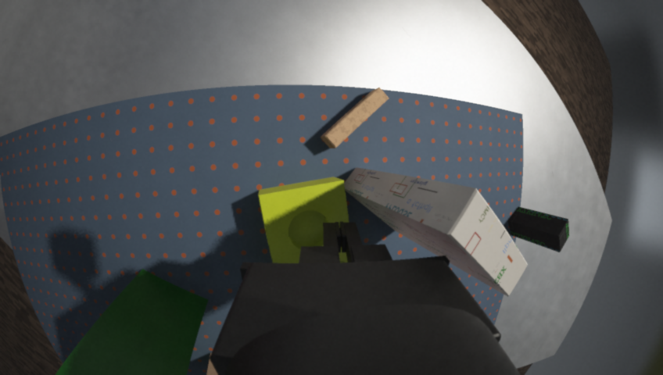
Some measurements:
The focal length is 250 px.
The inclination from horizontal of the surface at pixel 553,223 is 90 deg.
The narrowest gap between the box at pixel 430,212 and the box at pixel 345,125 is 2.6 centimetres.
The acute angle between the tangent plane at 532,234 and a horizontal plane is 90 deg.
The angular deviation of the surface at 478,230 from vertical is 90 deg.
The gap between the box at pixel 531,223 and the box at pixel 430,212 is 16.4 centimetres.
